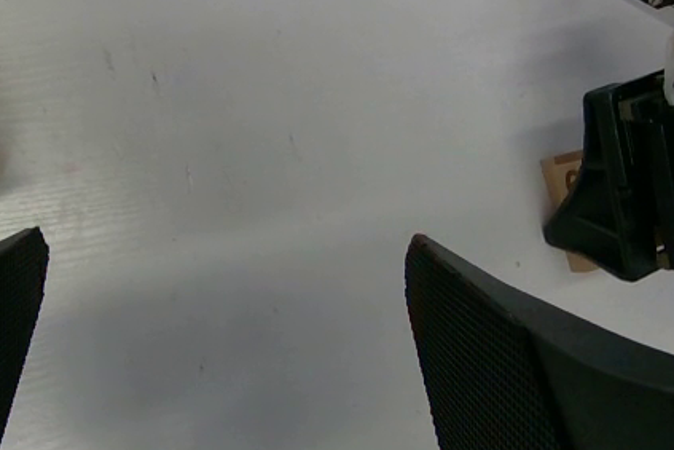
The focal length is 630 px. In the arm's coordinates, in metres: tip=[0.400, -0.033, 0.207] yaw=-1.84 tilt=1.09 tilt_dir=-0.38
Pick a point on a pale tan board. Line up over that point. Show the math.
Pale tan board: at (561, 168)
Going straight down, the gripper lands at: (159, 268)
Error right in the image ≈ 0.241 m
Error up in the image ≈ 0.066 m
Image right, in the arm's axes = (cos(yaw), sin(yaw)) = (cos(-1.84), sin(-1.84)) = (-0.266, -0.964)
Image up, in the arm's axes = (-sin(yaw), cos(yaw)) = (0.964, -0.266)
Move = error right × image right + error up × image up = 0.241 × (-0.266, -0.964) + 0.066 × (0.964, -0.266) = (0.000, -0.250) m
Target = tip + move = (0.400, -0.033) + (0.000, -0.250) = (0.400, -0.283) m
Length of the move = √(0.000² + (-0.250)²) = 0.250 m
Lined up already (within 0.02 m)? 0.250 ≥ 0.02, so no
